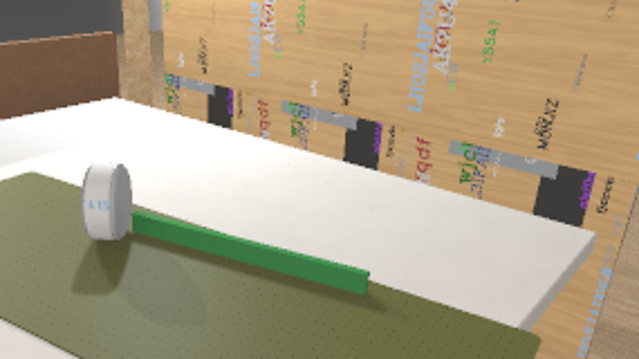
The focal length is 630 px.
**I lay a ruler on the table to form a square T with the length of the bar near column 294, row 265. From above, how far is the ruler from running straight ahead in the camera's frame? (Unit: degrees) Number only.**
23

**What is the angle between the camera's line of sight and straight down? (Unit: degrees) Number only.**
70

